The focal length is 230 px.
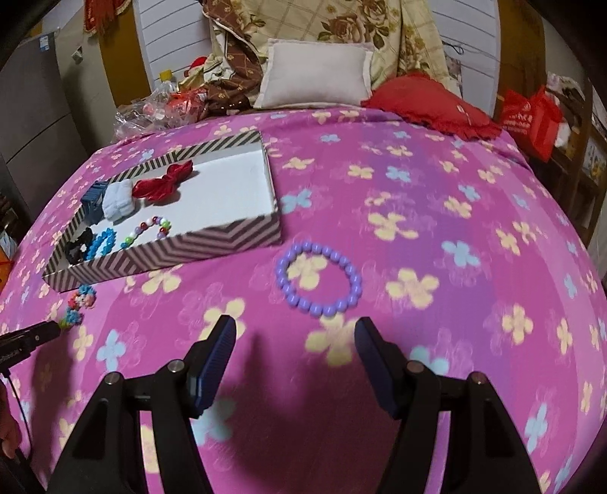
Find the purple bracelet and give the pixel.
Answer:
(319, 278)

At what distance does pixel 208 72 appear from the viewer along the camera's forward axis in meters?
0.67

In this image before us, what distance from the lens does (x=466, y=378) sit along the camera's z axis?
0.367ft

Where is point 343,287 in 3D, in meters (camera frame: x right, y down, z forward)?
(0.039, 0.021, 0.174)

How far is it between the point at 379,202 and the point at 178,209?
0.24 meters

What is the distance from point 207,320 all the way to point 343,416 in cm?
11.8

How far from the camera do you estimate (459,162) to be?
11.85 inches

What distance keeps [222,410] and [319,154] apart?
336 mm

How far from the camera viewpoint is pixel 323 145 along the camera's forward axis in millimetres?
344

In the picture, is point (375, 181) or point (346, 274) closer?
point (346, 274)

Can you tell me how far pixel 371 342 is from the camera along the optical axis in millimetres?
92

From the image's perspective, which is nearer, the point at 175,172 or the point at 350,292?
the point at 350,292

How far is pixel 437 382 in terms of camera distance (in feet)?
0.20

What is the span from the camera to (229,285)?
185 millimetres

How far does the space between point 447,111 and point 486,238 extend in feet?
1.40

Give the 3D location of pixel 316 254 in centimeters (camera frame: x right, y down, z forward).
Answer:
(2.0, -0.5, 19.6)

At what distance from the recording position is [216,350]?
0.289 ft
